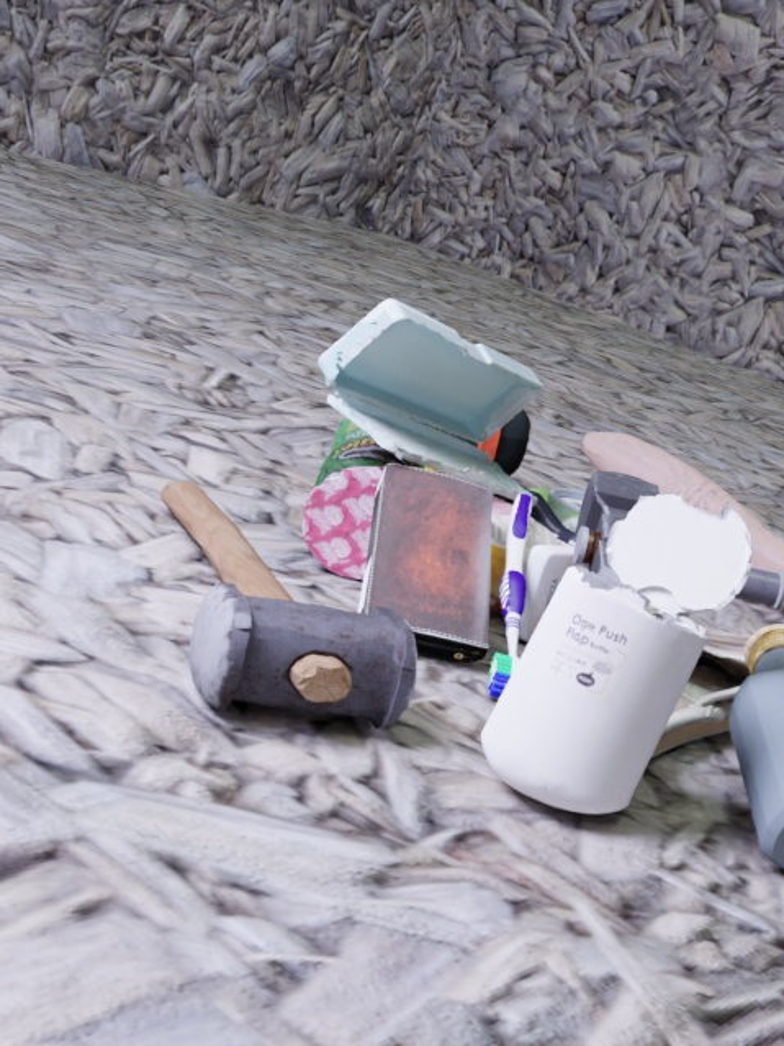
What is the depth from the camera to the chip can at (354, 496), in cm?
101.3
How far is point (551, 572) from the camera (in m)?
0.930
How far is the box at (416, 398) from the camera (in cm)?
97.4
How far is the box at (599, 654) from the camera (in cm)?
71.5
